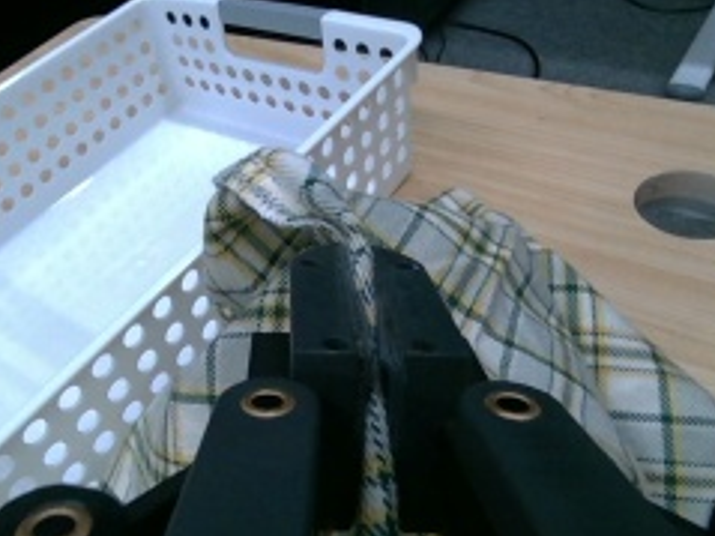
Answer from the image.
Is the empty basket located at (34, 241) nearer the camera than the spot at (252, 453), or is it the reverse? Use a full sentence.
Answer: Between the spot at (252, 453) and the empty basket located at (34, 241), the nearer to the camera turns out to be the spot at (252, 453).
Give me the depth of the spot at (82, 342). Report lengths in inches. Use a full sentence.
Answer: From the viewpoint of this photo, the spot at (82, 342) is 12.5in away.
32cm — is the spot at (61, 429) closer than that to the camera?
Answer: yep
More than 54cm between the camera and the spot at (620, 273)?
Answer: nope
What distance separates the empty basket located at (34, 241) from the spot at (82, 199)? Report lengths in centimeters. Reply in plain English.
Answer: Straight-line distance, the empty basket located at (34, 241) to the spot at (82, 199): 4.1cm.
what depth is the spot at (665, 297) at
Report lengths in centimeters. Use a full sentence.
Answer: In this image, the depth of the spot at (665, 297) is roughly 29.6cm.
